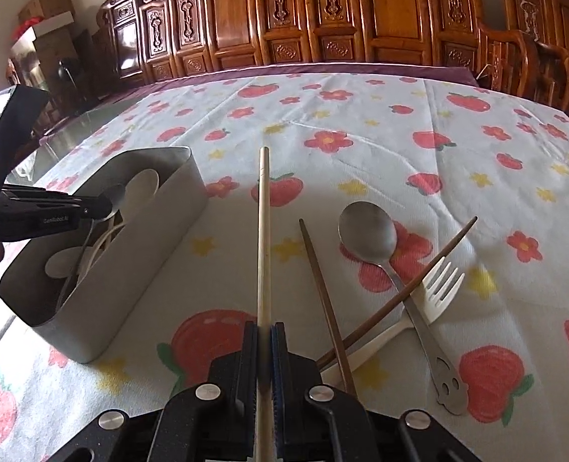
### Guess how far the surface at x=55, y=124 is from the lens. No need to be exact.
About 1.35 m

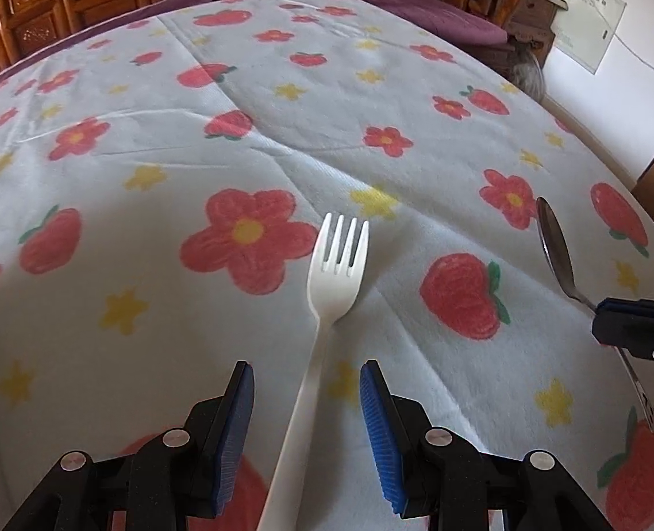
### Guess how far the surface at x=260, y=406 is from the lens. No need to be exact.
About 0.13 m

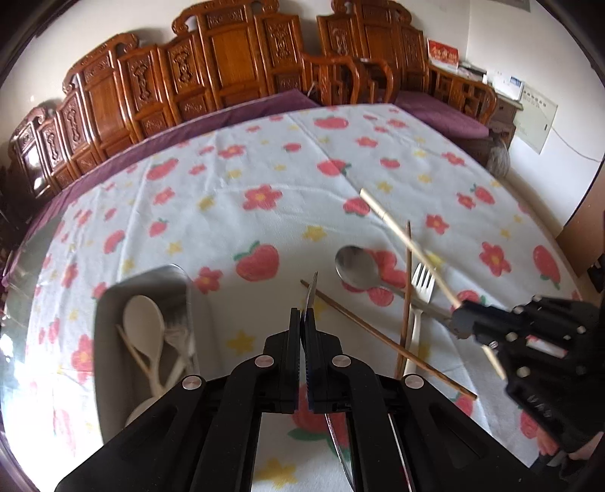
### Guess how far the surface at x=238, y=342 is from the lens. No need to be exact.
About 0.20 m

